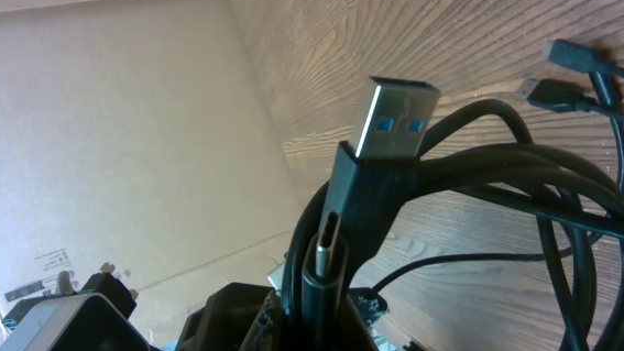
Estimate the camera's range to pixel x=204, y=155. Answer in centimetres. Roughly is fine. around 89 centimeters
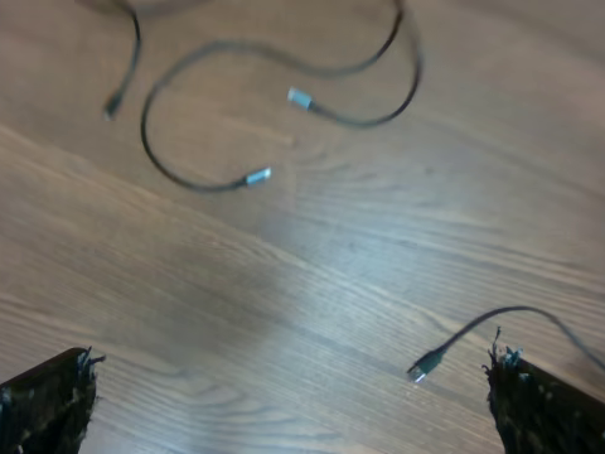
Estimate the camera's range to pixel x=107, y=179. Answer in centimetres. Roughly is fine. around 45 centimeters
